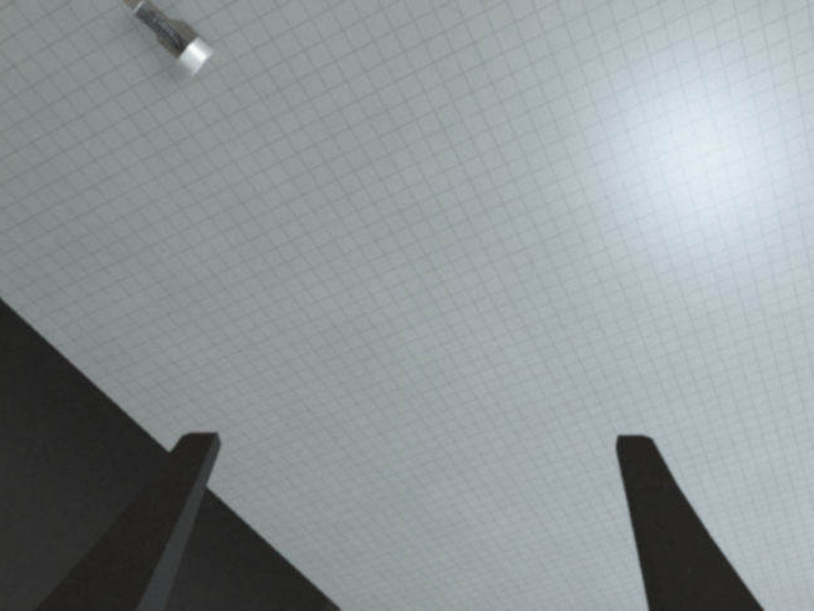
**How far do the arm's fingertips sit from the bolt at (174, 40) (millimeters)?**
approx. 303 millimeters

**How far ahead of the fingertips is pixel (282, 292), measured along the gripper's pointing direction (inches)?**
approx. 11.0 inches

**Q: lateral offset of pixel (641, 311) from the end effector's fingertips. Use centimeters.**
right 13.5 centimeters

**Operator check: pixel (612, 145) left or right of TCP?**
right

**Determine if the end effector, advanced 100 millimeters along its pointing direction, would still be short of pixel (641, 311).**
yes

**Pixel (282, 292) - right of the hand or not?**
no

